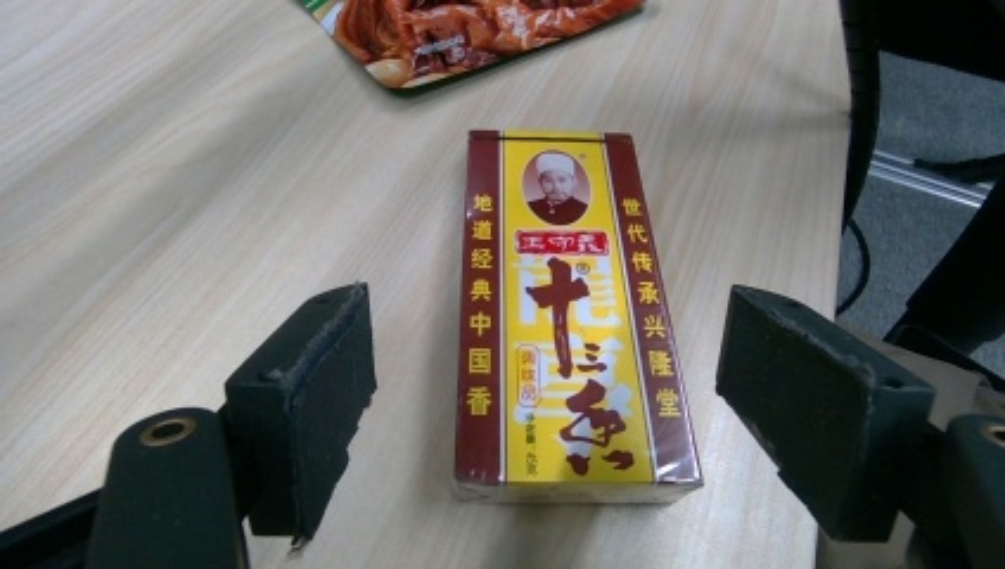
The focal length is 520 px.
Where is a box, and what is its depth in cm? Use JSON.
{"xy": [577, 321], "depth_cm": 14.0}
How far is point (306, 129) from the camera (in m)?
0.211
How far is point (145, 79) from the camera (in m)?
0.224
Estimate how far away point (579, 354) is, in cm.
13.4
